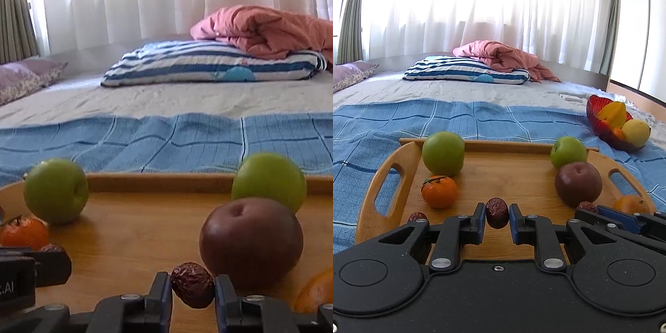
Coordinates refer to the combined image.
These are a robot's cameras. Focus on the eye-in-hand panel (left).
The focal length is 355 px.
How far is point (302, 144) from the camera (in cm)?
44.9
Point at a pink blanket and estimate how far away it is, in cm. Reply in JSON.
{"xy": [274, 32], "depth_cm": 95.1}
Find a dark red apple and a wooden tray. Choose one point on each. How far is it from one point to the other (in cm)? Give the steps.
Dark red apple: at (251, 243), depth ≈ 19.9 cm
Wooden tray: at (146, 226), depth ≈ 29.0 cm
Offset across the image ≈ 7.2 cm
Depth offset = 29.0 - 19.9 = 9.1 cm
Straight-line distance = √(offset across the image² + depth offset²) = √(7.2² + 9.1²) = 11.6 cm
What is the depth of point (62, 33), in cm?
152.4
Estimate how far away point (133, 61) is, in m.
1.111
